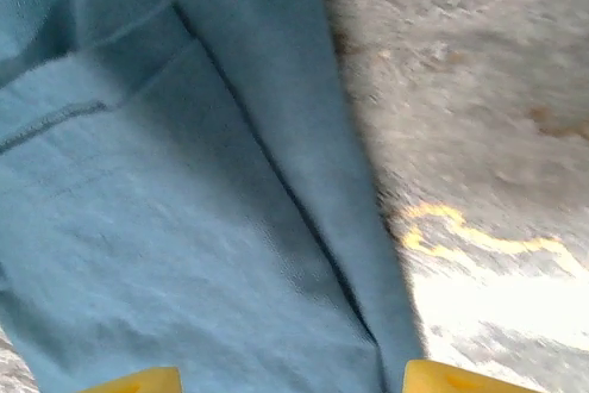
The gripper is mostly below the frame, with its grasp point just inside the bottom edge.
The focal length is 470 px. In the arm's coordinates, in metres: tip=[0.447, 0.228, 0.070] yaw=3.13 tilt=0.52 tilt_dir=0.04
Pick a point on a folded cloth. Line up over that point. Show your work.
Folded cloth: pixel (167, 234)
Where the gripper would land: (367, 277)
Offset right in the picture ≈ -0.061 m
Offset up in the picture ≈ 0.003 m
Picture right, in the arm's axes = (cos(yaw), sin(yaw)) = (cos(3.13), sin(3.13)) = (-1.000, 0.012)
Picture up, in the arm's axes = (-sin(yaw), cos(yaw)) = (-0.012, -1.000)
Move = offset right · picture right + offset up · picture up = -0.061 · (-1.000, 0.012) + 0.003 · (-0.012, -1.000) = (0.061, -0.004) m
Target = tip + move = (0.447, 0.228) + (0.061, -0.004) = (0.508, 0.224) m
Length of the move = √(0.061² + (-0.004)²) = 0.061 m
Already lined up (within 0.02 m)? 0.061 ≥ 0.02, so no
